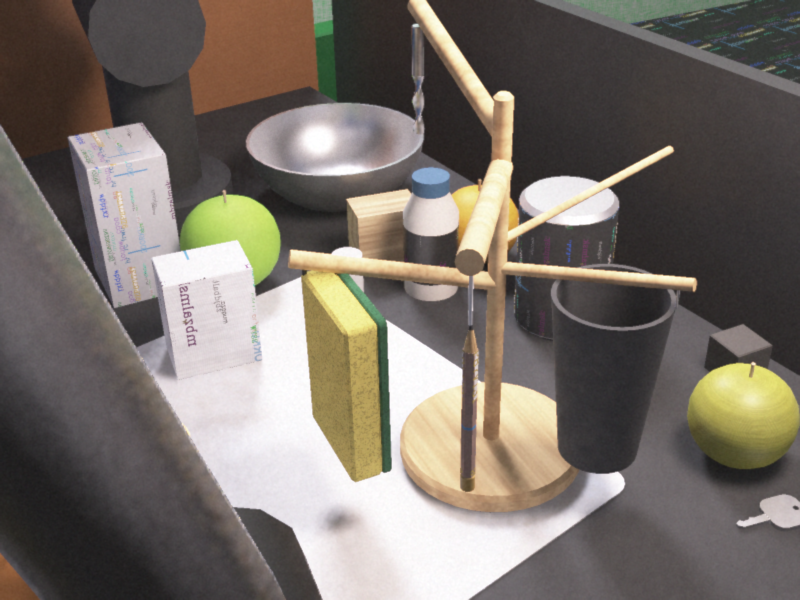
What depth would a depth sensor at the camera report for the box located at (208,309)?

29 inches.

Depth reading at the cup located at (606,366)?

23 inches.

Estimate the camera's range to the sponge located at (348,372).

22 inches.

